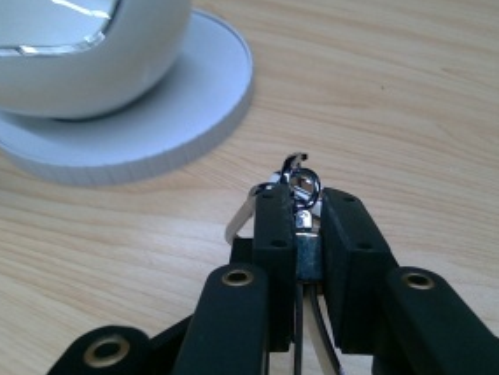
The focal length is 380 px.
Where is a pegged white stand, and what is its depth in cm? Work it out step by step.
Pixel: (123, 148)
Edges: (14, 162), (251, 61)
Span in pixels = sqrt((251 - 14)**2 + (162 - 61)**2) = 258 px
True span ~ 14.9 cm
Depth = focal length * true span / span in pixels = 380 * 14.9 / 258 = 21.9 cm
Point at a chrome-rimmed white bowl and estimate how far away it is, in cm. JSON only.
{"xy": [51, 56], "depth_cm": 15.5}
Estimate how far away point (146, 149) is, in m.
0.199
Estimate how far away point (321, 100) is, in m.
0.246
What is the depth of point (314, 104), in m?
0.244
